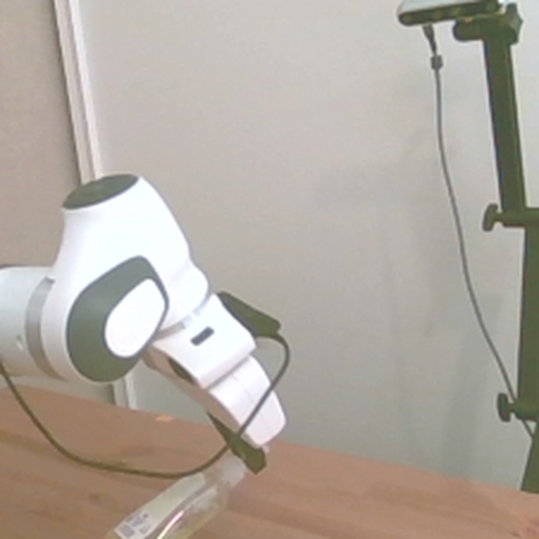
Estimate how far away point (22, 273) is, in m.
0.799
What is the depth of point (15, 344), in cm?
77.1
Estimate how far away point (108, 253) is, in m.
0.753
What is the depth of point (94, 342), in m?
0.725
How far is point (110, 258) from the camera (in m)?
0.753
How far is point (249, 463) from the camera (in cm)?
93.6
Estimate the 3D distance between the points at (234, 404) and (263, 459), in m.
0.168
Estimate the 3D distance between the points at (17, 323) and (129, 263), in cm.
10.4
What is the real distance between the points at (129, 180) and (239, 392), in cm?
20.2
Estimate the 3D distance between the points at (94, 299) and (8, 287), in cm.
9.9
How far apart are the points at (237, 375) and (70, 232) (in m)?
0.188
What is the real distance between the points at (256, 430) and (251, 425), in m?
0.007
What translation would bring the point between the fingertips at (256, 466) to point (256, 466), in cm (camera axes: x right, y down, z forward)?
-0.1, -0.3, -1.3
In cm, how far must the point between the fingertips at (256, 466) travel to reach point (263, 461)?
1.3
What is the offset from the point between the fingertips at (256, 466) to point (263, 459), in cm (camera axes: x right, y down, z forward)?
0.6, -0.9, -1.1
